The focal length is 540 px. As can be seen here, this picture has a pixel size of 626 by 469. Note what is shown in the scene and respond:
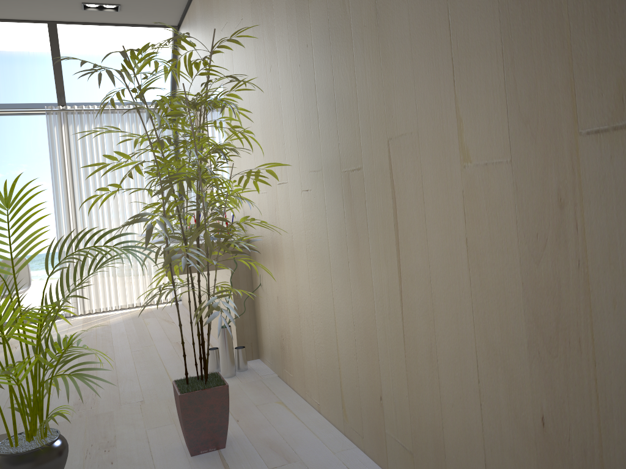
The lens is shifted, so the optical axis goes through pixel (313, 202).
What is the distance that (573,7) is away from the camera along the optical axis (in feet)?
3.44

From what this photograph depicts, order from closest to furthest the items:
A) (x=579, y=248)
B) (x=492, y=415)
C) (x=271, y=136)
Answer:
(x=579, y=248) < (x=492, y=415) < (x=271, y=136)

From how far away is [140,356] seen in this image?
3756 mm

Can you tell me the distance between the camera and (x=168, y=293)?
210 centimetres

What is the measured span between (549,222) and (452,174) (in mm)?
345

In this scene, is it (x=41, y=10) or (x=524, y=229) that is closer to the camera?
(x=524, y=229)

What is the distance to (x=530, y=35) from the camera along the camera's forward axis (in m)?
1.15

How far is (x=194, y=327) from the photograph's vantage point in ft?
14.8

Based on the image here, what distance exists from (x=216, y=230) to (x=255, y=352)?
1.54 meters

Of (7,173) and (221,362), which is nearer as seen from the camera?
(221,362)

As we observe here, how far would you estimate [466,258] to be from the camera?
1.42 metres

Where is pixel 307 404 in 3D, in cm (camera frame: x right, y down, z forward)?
(-3, 98, 263)

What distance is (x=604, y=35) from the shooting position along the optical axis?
992mm

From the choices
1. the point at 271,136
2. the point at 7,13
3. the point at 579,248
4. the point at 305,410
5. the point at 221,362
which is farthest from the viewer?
the point at 7,13

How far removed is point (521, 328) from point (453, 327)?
0.88 feet

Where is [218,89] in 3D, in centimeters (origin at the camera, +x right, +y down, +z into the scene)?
(-68, -81, 391)

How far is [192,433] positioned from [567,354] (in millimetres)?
1572

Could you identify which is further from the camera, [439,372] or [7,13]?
[7,13]

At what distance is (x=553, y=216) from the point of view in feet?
3.73

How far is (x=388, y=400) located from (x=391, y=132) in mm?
927

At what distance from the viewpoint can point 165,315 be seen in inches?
202

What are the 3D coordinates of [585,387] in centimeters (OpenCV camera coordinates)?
(55, 38, 110)

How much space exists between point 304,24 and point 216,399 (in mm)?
1607
